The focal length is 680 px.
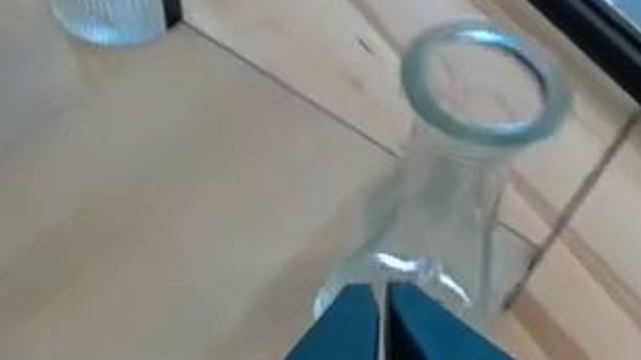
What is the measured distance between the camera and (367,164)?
0.946ft

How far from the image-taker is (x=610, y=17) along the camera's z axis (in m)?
0.391

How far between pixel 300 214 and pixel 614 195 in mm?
170

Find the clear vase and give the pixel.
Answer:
[455,187]

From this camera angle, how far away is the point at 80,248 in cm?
26.0

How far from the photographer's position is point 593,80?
0.384 metres

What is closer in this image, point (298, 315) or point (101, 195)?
point (298, 315)

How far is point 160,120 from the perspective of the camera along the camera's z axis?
0.975 ft

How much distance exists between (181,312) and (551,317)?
6.48 inches

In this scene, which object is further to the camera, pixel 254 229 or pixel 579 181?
pixel 579 181

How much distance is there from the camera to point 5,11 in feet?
1.297

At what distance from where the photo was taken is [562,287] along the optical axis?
0.311 metres

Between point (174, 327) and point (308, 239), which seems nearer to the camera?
point (174, 327)

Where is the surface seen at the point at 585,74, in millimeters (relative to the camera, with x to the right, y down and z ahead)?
(150, -60, 386)

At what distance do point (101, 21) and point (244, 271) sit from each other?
18.9 cm

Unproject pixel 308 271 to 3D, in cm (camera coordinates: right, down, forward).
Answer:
(-0.4, 3.5, 25.9)

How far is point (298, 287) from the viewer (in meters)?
0.255

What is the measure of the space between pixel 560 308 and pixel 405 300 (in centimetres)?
23.4
